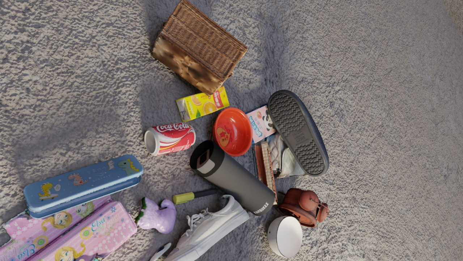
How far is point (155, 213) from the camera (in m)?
0.709
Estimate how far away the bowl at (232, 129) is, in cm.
88.5
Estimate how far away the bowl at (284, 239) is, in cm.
95.2
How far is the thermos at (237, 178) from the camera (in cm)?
85.0
